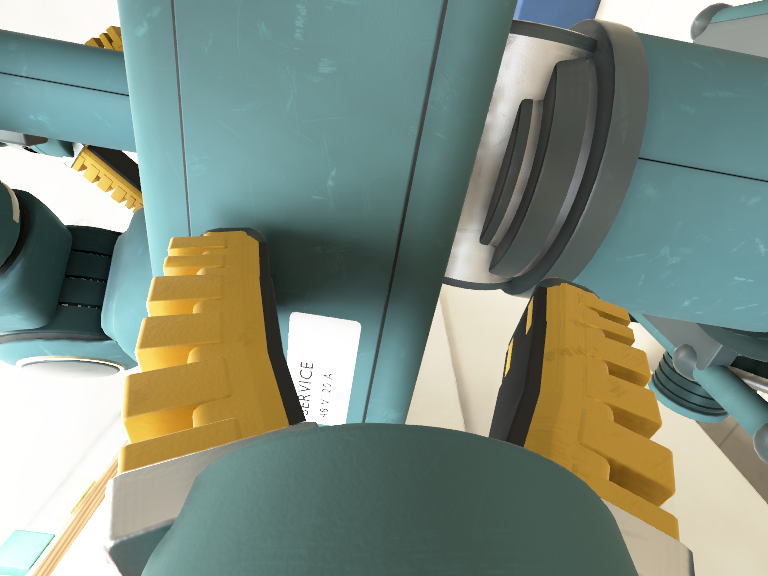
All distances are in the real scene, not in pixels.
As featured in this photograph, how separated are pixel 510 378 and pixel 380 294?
4.7cm

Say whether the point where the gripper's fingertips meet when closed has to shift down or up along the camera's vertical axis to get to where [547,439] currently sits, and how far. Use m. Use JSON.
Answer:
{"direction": "down", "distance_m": 0.020}

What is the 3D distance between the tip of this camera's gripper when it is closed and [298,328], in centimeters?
3.6

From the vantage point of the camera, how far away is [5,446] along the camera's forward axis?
235.3 cm

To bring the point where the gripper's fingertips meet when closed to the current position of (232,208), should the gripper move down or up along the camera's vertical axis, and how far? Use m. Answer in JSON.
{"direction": "up", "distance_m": 0.030}

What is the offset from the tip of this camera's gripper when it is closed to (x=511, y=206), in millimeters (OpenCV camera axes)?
(63, -49, 87)

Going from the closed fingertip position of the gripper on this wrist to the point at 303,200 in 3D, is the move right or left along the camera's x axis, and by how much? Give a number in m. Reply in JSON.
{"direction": "left", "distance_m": 0.027}

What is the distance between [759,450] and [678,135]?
230 mm

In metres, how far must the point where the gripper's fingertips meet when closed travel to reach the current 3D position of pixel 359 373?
0.036

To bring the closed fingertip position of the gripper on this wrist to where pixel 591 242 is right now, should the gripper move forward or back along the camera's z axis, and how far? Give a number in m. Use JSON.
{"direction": "forward", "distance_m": 0.072}

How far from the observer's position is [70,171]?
8.246 ft

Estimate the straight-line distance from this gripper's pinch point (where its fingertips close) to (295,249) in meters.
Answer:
0.036

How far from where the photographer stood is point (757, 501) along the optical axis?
556 millimetres

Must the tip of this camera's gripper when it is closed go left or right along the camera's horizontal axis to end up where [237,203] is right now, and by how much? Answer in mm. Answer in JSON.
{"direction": "left", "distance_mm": 46}

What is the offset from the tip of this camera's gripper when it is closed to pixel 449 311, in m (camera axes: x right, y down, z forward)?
(0.144, 0.046, 0.767)

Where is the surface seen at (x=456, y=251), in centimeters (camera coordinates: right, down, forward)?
(4.3, -2.2, 23.4)

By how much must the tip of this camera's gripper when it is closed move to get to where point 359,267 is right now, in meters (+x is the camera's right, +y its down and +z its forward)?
(-0.011, -0.013, 0.003)

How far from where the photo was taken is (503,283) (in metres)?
0.250

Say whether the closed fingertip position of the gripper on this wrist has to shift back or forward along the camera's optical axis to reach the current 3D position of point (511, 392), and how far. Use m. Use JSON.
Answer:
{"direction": "back", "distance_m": 0.024}
